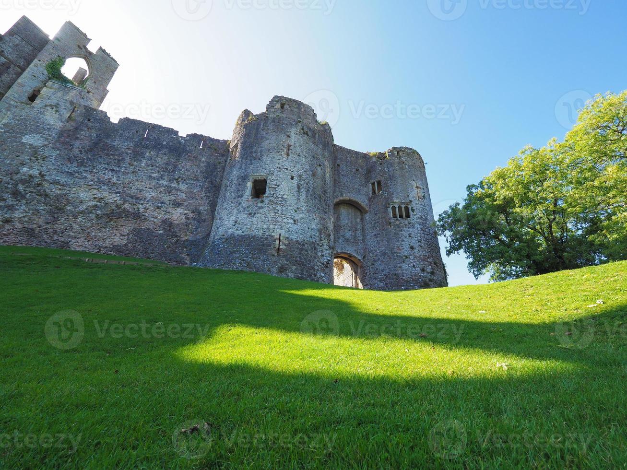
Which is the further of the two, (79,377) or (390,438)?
(79,377)

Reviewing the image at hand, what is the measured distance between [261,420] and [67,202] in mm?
23773

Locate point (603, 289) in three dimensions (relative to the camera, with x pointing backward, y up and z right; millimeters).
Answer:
(-7723, -1473, 7840)

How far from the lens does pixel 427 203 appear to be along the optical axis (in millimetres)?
25312

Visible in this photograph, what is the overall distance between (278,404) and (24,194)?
79.3 feet

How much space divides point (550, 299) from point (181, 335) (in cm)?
976

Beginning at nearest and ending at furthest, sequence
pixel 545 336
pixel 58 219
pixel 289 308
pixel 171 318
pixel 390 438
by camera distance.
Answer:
pixel 390 438, pixel 545 336, pixel 171 318, pixel 289 308, pixel 58 219

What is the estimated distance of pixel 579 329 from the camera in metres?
5.56

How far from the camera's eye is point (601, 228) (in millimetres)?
17141

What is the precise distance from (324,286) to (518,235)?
1413 cm

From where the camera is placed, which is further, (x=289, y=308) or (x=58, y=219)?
(x=58, y=219)

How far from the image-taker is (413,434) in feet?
6.58

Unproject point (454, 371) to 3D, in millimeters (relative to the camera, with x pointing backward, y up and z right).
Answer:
(-3455, -1652, 1702)

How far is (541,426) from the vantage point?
203 cm

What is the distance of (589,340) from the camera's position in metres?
4.85

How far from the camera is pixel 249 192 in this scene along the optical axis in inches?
755

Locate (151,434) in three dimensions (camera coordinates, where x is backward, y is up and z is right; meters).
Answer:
(-2.08, -1.45, -1.18)

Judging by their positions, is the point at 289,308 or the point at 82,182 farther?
the point at 82,182

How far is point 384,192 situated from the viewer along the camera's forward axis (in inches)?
1008

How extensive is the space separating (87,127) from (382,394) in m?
27.9

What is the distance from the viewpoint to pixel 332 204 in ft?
73.2

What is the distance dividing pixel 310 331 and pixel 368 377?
283 cm

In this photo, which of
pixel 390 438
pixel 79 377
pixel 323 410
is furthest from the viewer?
pixel 79 377
